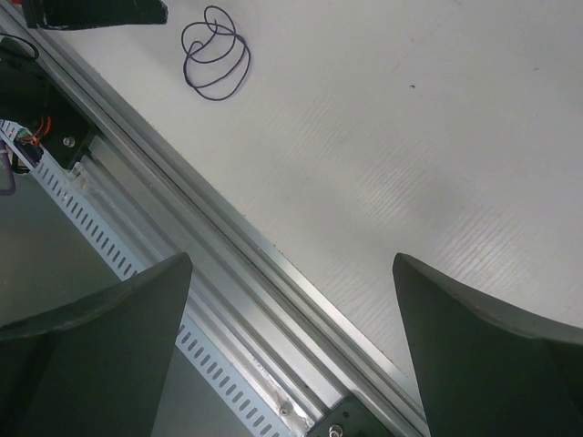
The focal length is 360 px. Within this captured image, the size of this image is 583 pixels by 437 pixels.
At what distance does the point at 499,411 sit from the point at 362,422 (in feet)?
0.98

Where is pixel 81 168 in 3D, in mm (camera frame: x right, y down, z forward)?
(-261, -67, 436)

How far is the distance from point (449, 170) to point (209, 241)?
9.72 inches

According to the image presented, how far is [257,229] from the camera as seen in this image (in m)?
0.36

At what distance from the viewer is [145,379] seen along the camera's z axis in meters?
0.11

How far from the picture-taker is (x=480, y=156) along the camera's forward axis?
29.3 centimetres

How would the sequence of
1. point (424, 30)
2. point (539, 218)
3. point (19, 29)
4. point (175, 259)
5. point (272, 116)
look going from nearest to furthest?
point (175, 259), point (539, 218), point (424, 30), point (272, 116), point (19, 29)

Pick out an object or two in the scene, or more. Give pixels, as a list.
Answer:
- cable [217,56]

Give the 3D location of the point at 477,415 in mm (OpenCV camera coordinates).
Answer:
(44, 45, 83)

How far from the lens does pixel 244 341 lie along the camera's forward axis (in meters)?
0.37

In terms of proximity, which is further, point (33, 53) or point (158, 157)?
point (33, 53)

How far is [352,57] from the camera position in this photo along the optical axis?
32.5 centimetres

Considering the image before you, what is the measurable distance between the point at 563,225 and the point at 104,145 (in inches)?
18.74

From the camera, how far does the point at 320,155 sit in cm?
33.9

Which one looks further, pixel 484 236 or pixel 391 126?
pixel 391 126

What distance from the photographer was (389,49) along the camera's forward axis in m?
0.31

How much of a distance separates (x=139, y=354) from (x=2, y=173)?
1.755 ft

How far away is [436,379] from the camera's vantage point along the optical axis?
106 millimetres
